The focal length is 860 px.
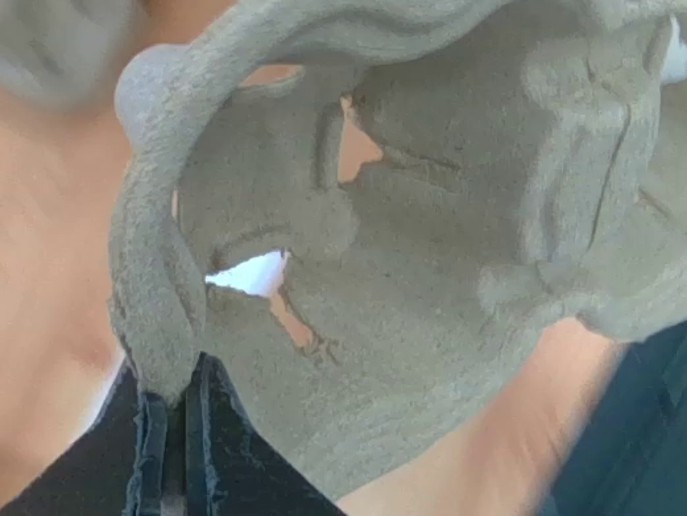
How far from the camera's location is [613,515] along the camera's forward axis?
529mm

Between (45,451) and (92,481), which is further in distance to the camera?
(45,451)

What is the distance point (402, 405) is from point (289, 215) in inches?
1.66

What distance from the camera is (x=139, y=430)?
0.332 ft

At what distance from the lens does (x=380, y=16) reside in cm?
12.2

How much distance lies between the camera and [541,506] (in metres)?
0.533

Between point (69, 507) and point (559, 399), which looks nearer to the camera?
point (69, 507)

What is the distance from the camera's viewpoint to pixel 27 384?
56.8 centimetres

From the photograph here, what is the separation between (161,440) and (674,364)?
48.7cm

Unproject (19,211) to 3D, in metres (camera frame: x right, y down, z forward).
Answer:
(-0.233, -0.034, 0.586)

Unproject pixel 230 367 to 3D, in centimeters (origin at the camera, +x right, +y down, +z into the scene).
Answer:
(-2.1, 2.0, 15.3)

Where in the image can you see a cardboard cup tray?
(514, 178)

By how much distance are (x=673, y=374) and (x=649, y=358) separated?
15 mm

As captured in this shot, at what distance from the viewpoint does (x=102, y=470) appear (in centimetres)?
8.8

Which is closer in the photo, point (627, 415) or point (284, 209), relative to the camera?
point (284, 209)

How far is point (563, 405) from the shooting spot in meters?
0.539

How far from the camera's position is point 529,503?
0.532 meters

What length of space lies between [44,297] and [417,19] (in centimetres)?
50.6
